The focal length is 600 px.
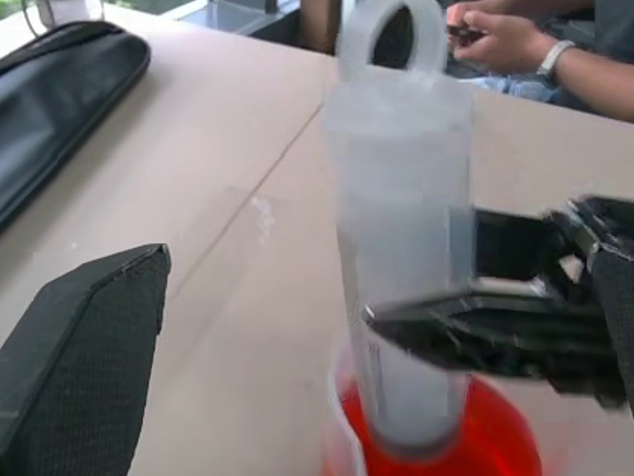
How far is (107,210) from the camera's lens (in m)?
0.40

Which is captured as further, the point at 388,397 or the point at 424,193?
the point at 388,397

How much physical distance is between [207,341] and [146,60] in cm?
31.3

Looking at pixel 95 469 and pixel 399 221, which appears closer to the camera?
pixel 95 469

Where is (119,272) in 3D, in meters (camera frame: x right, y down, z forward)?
(-0.027, 0.005, 0.083)

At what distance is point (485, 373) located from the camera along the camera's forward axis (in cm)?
16.8

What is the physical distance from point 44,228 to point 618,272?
0.36 meters

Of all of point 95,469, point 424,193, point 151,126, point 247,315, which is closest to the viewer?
point 95,469

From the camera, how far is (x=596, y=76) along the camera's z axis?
2.468ft

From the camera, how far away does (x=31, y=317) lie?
0.07m

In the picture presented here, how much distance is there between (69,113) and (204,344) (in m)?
0.23

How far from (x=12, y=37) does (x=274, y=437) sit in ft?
1.55

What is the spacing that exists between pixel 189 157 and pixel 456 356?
0.34 m

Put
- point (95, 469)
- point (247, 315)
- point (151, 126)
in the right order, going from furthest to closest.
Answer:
point (151, 126) > point (247, 315) > point (95, 469)

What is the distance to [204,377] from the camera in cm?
31.2

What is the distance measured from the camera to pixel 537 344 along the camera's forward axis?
0.16 meters

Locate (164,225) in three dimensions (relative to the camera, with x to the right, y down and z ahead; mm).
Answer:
(-101, -8, 400)

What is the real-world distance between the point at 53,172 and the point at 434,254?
34.5 centimetres

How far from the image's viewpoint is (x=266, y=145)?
48.7 centimetres

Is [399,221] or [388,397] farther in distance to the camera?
[388,397]

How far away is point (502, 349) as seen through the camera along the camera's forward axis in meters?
0.16

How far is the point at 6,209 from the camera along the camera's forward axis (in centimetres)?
37.6

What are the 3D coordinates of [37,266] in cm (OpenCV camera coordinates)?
(-16.6, 1.7, 35.7)
